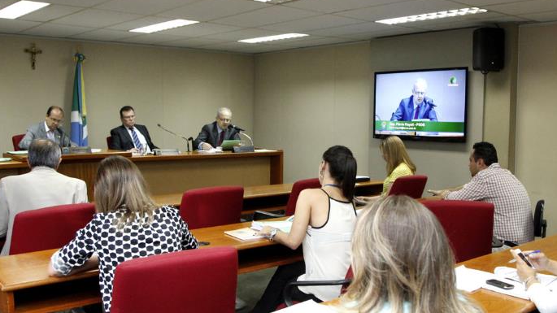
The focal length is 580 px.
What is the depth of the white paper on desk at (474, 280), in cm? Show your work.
Endpoints: (455, 267), (493, 277)
True span ≈ 17.0 cm
Span in pixels = √((493 - 455)² + (277 - 267)²) = 39 px
Distance = focal length · true span / span in pixels = 580 · 17.0 / 39 = 252.8 cm
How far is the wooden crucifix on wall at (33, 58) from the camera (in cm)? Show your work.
Endpoints: (26, 46), (35, 69)
True span ≈ 35.5 cm
Span in pixels = √((35 - 26)² + (69 - 46)²) = 25 px
Distance = focal length · true span / span in pixels = 580 · 35.5 / 25 = 823.6 cm
